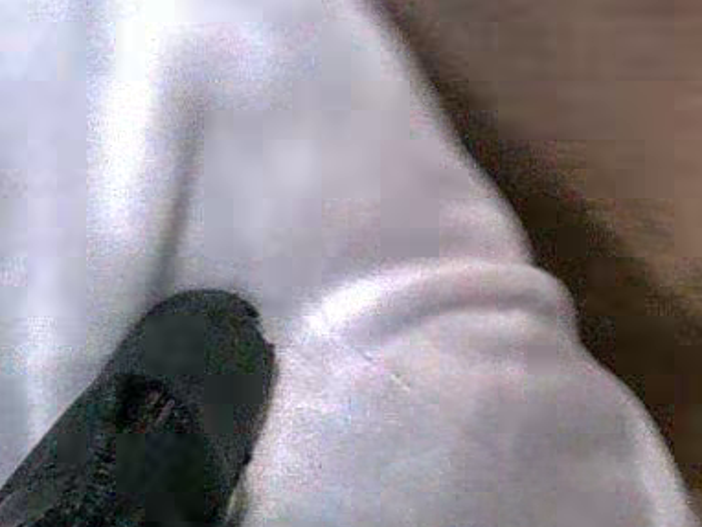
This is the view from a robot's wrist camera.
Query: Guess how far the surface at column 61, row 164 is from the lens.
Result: About 107 mm
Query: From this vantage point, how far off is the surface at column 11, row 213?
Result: About 106 mm
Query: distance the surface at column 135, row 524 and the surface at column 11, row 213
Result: About 54 mm
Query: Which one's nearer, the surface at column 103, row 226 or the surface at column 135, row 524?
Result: The surface at column 135, row 524
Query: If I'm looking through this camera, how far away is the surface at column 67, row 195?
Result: About 106 mm
